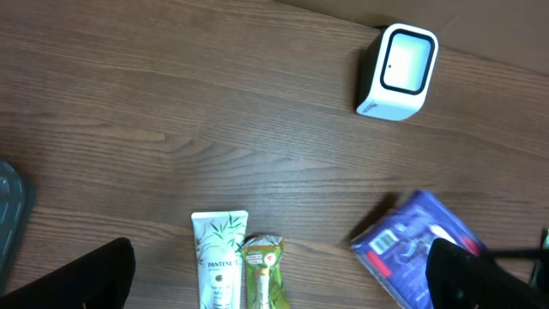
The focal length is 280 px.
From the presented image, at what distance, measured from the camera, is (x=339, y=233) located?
0.427 m

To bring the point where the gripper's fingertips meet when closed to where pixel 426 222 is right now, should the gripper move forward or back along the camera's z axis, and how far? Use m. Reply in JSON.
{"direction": "forward", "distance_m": 0.235}

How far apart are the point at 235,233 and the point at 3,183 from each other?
26.6 centimetres

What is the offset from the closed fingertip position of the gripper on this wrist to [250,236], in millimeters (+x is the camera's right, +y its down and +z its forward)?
(-36, 82, 306)

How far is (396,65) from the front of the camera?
1.318ft

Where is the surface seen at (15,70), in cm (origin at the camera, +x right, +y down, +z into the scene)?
(-35.2, -11.5, 37.3)

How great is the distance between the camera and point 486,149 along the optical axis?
1.643 feet

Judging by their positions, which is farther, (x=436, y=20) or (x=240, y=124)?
(x=436, y=20)

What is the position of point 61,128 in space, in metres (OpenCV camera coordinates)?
(-0.291, -0.037, 0.374)

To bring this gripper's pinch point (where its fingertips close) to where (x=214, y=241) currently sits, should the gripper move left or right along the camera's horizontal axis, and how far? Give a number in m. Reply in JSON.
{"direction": "left", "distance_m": 0.081}

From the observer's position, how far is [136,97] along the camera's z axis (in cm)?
39.9

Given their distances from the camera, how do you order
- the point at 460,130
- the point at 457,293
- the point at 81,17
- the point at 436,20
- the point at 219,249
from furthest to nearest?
the point at 460,130 > the point at 436,20 > the point at 81,17 > the point at 219,249 > the point at 457,293

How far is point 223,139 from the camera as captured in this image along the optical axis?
41.4cm

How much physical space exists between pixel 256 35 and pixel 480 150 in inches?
17.47

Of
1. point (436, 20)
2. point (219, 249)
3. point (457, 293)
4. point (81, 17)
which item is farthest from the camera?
point (436, 20)

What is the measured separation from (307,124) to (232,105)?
0.397 feet

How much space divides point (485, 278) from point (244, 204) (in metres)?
0.355

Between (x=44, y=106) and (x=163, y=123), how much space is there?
15.6 centimetres

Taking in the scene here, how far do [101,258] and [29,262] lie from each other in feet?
1.266

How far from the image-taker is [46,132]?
0.370m

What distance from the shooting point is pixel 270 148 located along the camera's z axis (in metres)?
0.425

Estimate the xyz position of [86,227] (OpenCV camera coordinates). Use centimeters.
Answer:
(-24.9, 9.5, 36.3)

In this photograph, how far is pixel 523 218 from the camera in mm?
495

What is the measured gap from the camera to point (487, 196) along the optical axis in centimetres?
48.7

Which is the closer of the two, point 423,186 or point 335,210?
point 335,210

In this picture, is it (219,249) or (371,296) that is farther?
(371,296)

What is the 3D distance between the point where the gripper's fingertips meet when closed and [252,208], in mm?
317
